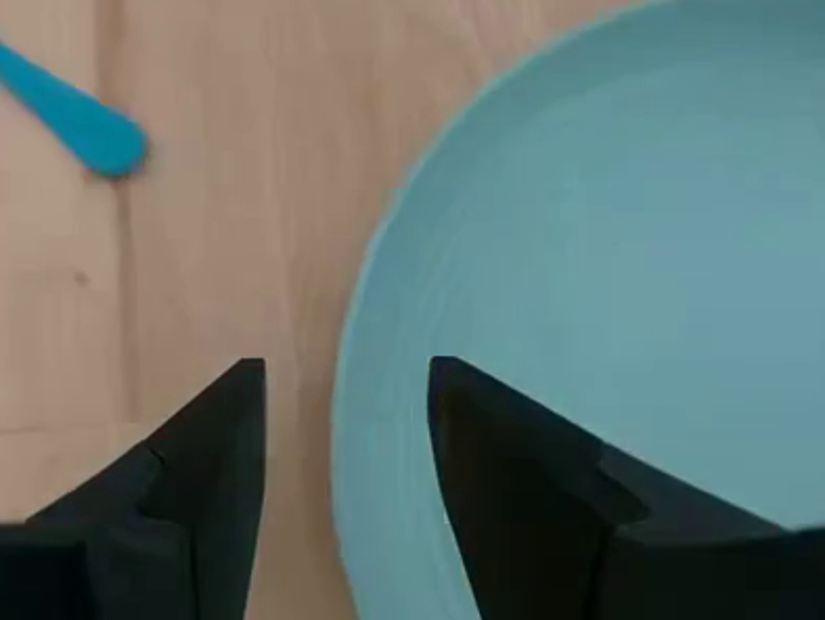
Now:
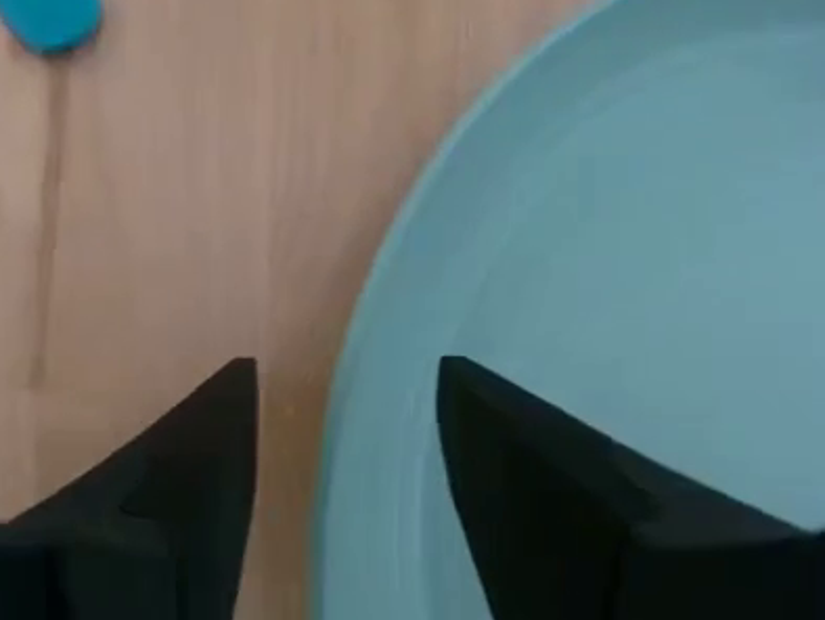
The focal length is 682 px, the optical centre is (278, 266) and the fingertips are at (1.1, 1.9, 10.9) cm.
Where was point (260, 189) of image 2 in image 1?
[276, 253]
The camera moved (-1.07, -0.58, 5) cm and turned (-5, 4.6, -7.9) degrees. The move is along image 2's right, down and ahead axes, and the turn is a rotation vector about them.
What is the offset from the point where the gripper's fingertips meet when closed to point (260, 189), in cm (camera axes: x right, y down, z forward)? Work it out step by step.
Same point in image 1: (276, 253)
Lens distortion: small
Corrected for the turn = (276, 253) rotated by (5, -4.6, 7.9) degrees = (227, 189)
Disparity in x = 227 - 260 = -33 px
Pixels from centre = 227 - 278 = -51 px
Depth = (focal length × move right - pixels from centre × move ahead) / disparity = (682 × (-1.07) - (-51) × 5) / (-33) = (-729.74 - (-255)) / (-33) = -474.74 / (-33) = 14.4 cm
Right of the camera = (x - centre x) × depth / focal length = (260 - 278) × 14.4 / 682 = -0.4 cm
Down from the camera = (y - centre y) × depth / focal length = (189 - 266) × 14.4 / 682 = -1.6 cm
From the fingertips = (right, down, depth) - fingertips = (-0.4, -1.6, 14.4) - (1.1, 1.9, 10.9) = (-1.5, -3.5, 3.5) cm
Between the fingers? no
